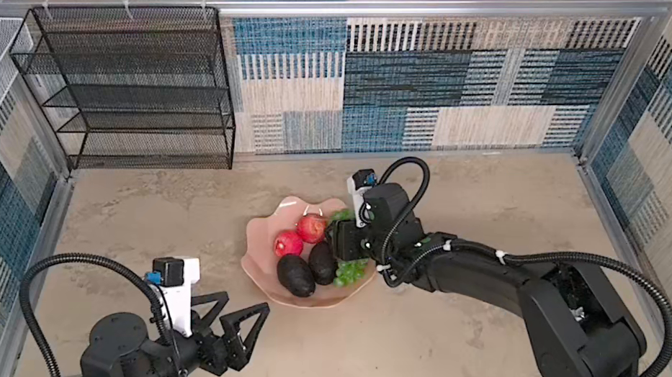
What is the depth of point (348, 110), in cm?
118.5
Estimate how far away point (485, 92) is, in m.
1.159
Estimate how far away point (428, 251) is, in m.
0.726
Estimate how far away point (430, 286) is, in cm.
73.6
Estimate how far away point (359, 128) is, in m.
1.225
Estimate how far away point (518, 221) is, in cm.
112.8
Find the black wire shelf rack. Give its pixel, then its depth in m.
(114, 88), 1.124 m
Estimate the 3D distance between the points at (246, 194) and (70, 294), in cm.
39.6
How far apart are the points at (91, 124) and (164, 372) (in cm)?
72.1
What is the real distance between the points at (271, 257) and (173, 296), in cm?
39.0
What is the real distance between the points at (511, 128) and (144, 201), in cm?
82.6
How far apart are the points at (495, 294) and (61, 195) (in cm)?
98.4
